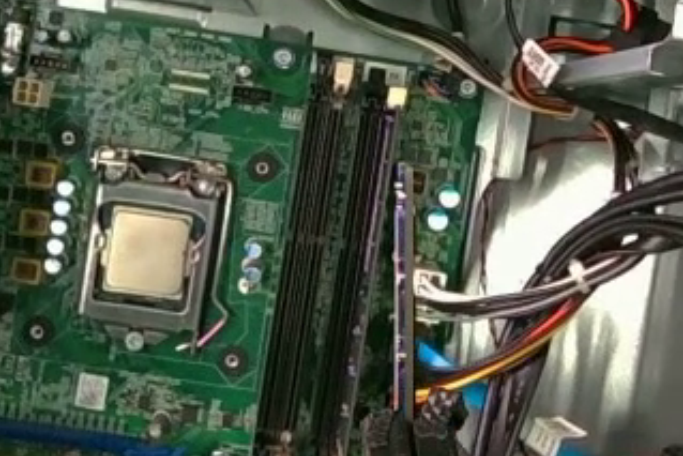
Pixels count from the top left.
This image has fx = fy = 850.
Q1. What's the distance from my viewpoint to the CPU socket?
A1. about 12.7 inches

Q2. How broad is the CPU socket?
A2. about 1.9 inches

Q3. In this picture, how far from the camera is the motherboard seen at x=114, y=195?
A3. about 12.6 inches

